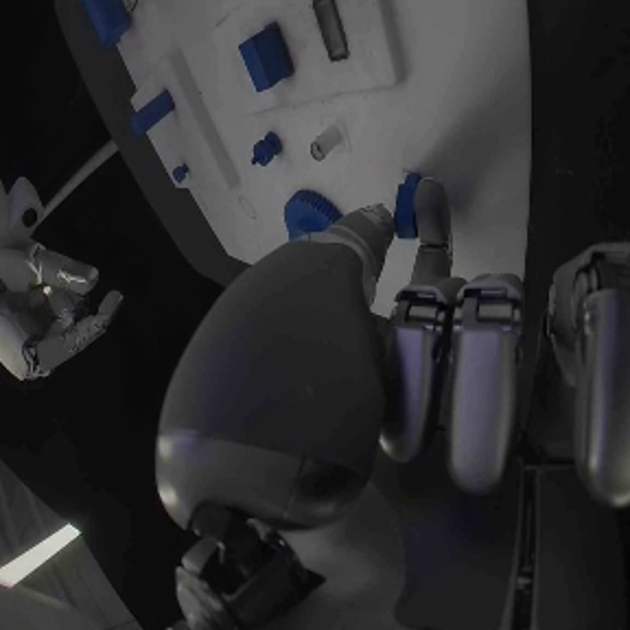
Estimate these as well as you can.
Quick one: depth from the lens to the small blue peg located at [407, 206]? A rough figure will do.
11 centimetres
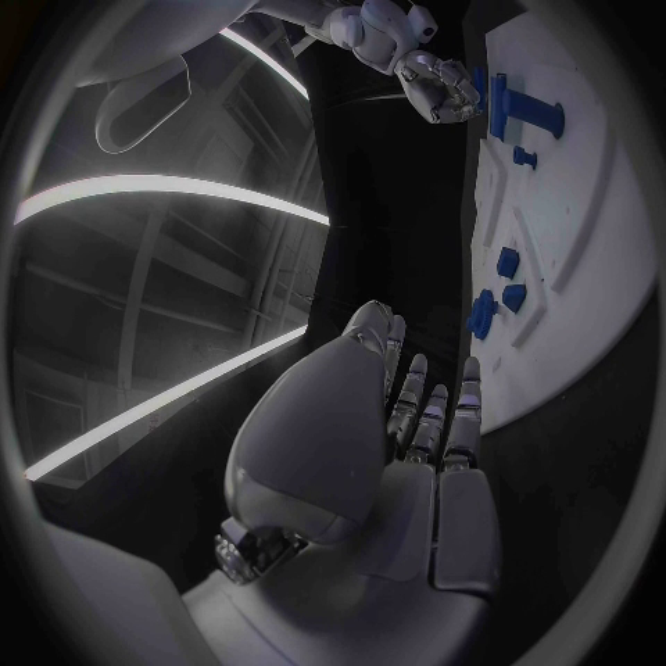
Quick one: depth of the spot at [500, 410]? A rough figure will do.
13 centimetres
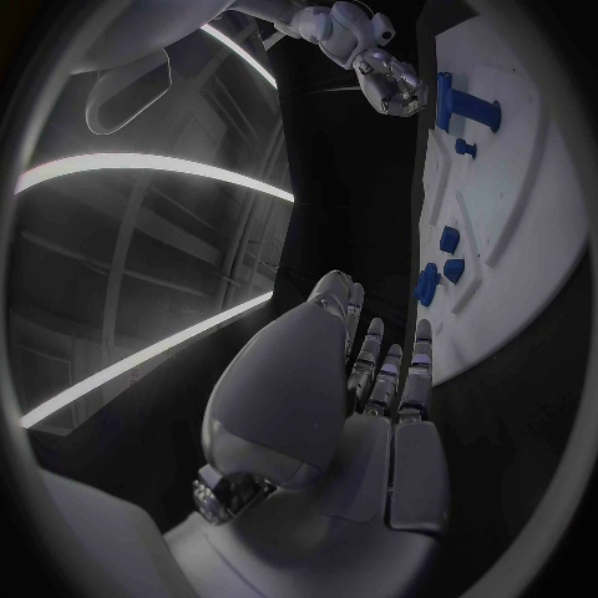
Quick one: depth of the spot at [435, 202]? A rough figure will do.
21 centimetres
